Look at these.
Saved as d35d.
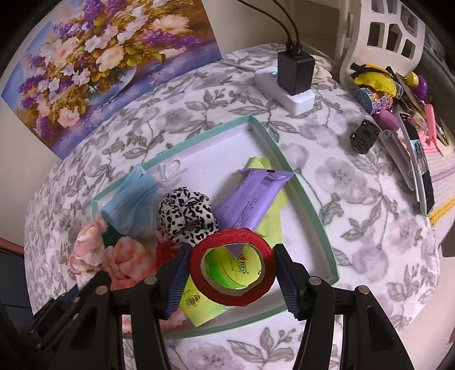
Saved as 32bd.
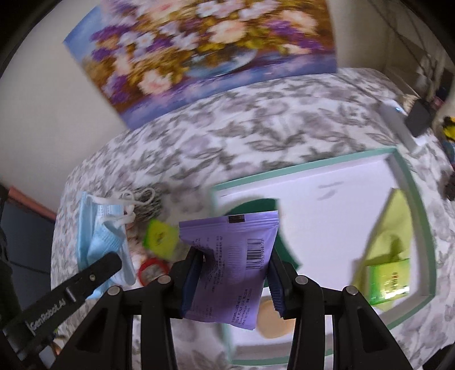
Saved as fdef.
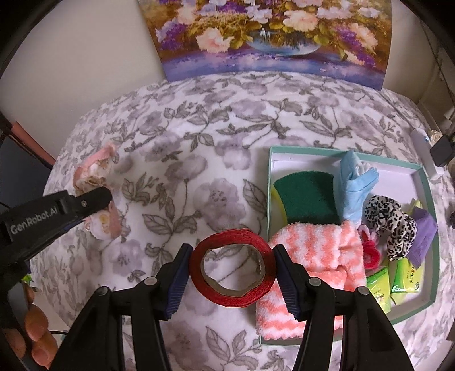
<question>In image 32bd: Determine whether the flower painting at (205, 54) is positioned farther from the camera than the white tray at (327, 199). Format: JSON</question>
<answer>{"estimate": true}</answer>
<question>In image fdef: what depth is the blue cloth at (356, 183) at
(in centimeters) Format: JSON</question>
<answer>{"estimate_cm": 12.9}</answer>
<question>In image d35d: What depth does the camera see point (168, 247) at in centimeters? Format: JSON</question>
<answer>{"estimate_cm": 18.2}</answer>
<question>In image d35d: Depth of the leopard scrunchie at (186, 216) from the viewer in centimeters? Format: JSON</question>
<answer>{"estimate_cm": 16.3}</answer>
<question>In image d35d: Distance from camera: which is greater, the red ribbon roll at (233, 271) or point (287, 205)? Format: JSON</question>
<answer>{"estimate": "point (287, 205)"}</answer>
